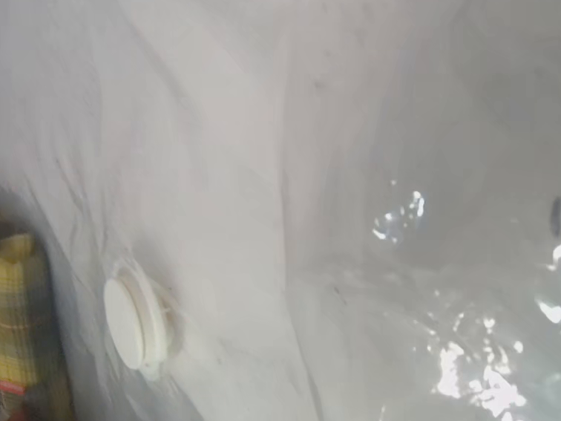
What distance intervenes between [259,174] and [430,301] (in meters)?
0.060

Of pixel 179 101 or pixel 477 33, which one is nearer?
pixel 477 33

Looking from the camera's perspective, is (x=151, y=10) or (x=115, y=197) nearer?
(x=151, y=10)

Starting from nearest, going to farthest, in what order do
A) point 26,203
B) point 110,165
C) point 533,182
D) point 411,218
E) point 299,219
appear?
point 533,182
point 411,218
point 299,219
point 110,165
point 26,203

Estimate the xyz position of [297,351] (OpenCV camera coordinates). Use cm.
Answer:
(0.5, 4.0, 14.8)

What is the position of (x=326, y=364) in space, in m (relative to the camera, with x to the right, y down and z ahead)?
(0.013, 0.040, 0.138)

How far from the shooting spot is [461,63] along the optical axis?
0.296 ft

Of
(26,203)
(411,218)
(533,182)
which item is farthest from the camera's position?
(26,203)

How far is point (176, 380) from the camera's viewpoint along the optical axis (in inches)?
8.40

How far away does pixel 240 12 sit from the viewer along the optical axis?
0.134 metres

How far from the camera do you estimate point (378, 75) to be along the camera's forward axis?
10.5 centimetres

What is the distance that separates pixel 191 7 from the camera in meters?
0.151

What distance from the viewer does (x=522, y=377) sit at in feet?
0.307

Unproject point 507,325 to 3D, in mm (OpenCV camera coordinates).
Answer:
(44, 21, 94)

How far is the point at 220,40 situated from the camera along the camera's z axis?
14.4 centimetres

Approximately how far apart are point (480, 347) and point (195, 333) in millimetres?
121

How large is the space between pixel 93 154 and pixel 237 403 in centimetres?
12.4

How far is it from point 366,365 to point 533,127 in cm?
6.9

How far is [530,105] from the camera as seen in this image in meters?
0.083

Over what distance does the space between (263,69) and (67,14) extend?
0.437 ft

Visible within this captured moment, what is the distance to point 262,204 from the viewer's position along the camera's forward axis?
14.6 cm

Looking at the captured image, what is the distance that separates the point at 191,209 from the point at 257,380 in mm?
60

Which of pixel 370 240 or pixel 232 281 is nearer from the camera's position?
pixel 370 240
